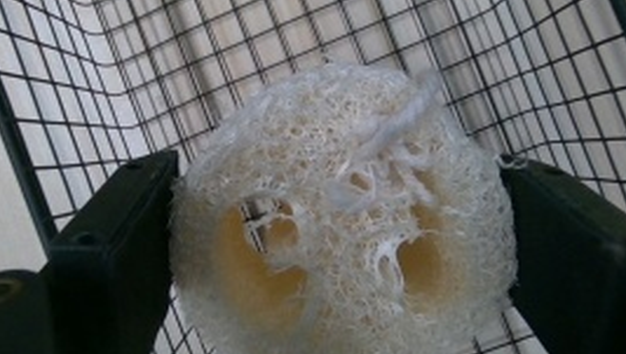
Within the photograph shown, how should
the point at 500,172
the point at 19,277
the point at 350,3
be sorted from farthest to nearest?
the point at 350,3
the point at 500,172
the point at 19,277

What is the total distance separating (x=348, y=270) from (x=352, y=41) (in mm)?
136

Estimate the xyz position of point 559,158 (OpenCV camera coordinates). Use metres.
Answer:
(0.092, -0.007, 0.196)

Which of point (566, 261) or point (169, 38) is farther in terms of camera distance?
point (169, 38)

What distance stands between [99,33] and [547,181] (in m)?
0.18

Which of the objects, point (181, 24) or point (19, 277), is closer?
point (19, 277)

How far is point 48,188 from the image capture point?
0.20 meters

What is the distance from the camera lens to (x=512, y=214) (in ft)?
0.28

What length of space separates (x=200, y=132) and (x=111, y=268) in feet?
0.46

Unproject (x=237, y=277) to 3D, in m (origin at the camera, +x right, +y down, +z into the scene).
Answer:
(-0.012, 0.015, 0.079)

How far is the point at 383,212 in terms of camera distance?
0.245 ft

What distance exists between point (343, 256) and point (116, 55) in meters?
0.16

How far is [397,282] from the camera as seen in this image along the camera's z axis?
0.08m

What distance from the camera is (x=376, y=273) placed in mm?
77

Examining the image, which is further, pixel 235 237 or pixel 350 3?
pixel 350 3

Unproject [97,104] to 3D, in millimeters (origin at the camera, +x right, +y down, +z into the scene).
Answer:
(-87, -29, 200)

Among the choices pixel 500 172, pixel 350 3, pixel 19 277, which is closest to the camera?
pixel 19 277

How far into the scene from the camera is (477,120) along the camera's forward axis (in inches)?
7.71

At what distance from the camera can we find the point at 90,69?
0.20 meters

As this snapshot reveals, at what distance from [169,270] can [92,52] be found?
0.476 ft

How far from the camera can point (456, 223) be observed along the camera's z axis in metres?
0.08

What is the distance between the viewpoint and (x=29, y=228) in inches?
8.05
